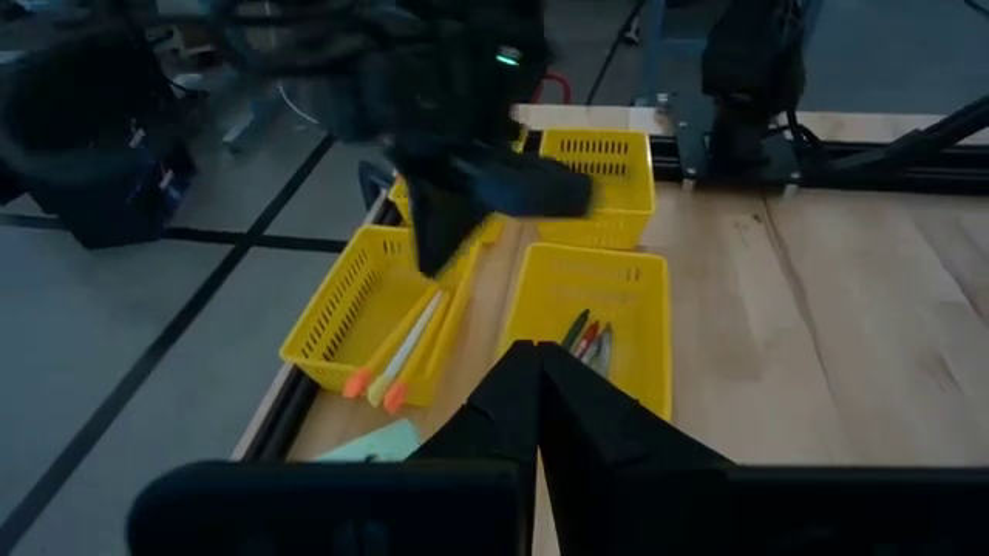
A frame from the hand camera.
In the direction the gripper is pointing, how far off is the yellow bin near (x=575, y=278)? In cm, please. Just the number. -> 30.5
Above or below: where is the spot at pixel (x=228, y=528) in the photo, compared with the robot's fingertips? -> below
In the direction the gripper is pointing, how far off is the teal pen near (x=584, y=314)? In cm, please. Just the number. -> 29.3
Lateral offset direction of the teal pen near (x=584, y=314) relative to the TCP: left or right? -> right
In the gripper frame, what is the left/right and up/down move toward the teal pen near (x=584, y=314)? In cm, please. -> right: 6.2 and down: 11.5
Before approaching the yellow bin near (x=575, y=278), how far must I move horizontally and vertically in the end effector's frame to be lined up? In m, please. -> right: 0.055 and down: 0.087
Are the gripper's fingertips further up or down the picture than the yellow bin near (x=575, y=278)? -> down
